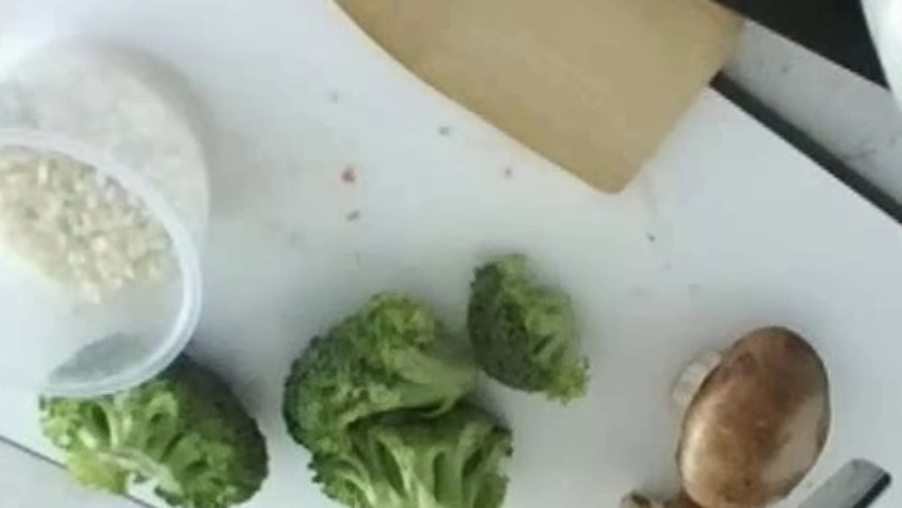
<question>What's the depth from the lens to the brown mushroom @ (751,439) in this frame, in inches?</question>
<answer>15.5 in.</answer>
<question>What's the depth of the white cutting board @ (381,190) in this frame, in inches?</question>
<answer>15.2 in.</answer>
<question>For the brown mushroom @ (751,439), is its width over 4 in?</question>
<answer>No.</answer>
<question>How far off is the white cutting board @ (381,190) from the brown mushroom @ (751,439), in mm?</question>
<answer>119 mm.</answer>
